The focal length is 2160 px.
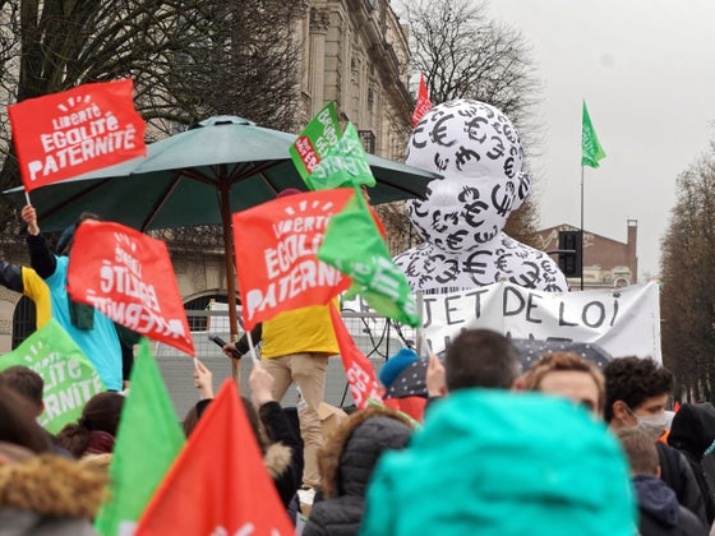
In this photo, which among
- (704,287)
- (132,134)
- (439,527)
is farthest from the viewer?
(704,287)

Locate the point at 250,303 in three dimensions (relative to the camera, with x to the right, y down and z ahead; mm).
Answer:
(-400, 132, 8104)

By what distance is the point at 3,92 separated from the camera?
3602cm

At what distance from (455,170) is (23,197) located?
18.7 ft

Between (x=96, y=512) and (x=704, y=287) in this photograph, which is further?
(x=704, y=287)

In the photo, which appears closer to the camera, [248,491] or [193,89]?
[248,491]

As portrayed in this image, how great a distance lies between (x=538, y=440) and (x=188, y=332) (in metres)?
6.00

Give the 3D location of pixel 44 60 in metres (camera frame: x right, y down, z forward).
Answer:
(-3.65, -2.42, 25.16)

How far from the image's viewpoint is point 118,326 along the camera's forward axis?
1329 centimetres

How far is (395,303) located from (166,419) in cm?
179

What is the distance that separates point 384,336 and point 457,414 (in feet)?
48.7

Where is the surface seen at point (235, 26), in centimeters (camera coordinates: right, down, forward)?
(-154, -306, 2735)

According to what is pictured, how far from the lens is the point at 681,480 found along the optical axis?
8019 mm

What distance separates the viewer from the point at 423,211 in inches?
747

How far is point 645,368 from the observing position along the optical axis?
853 cm

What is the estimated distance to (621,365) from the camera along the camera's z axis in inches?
337

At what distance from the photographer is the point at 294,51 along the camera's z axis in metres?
33.7

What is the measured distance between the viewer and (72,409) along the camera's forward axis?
9.18 m

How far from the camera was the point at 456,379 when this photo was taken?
18.1 ft

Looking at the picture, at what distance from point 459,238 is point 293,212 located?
34.8ft

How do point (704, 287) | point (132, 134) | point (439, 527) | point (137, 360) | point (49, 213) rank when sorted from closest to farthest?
point (439, 527) < point (137, 360) < point (132, 134) < point (49, 213) < point (704, 287)

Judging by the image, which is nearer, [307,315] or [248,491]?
[248,491]

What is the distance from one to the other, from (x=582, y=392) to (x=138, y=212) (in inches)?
335
